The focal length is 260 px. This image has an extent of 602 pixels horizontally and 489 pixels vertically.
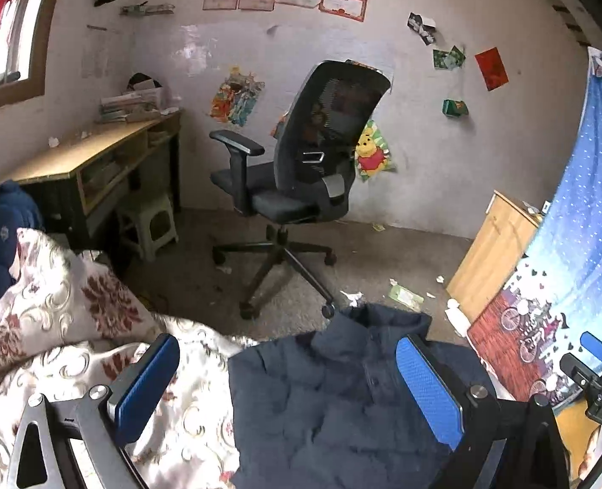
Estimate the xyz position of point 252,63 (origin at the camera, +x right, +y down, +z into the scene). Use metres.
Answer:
(-0.267, -1.076, 1.260)

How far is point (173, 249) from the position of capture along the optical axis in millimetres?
1335

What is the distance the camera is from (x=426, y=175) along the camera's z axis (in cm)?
182.3

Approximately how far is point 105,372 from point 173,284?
869 mm

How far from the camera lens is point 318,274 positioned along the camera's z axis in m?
1.393

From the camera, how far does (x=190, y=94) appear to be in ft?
4.248

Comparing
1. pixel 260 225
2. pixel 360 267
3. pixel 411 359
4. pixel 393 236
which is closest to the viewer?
pixel 411 359

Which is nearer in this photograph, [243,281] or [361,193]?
[243,281]

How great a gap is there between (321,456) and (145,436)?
269mm

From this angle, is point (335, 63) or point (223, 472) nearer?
point (223, 472)

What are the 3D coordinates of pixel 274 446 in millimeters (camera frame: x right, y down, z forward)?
(-34, 275, 278)

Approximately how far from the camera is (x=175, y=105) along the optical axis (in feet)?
4.305

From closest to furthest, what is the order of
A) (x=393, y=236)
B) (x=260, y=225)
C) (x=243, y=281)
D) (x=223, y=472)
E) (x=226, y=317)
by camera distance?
(x=223, y=472) → (x=226, y=317) → (x=243, y=281) → (x=260, y=225) → (x=393, y=236)

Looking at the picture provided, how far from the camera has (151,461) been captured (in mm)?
238

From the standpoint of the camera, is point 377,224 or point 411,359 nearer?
point 411,359

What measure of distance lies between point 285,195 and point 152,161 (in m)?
1.140

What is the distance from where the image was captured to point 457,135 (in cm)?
163.7

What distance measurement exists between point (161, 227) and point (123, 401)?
4.692 feet

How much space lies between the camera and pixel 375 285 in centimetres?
141.1

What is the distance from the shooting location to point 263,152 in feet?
2.481

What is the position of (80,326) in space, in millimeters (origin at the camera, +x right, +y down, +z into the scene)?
(-393, 139, 326)

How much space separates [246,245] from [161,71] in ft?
3.962

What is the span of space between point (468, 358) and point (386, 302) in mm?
861
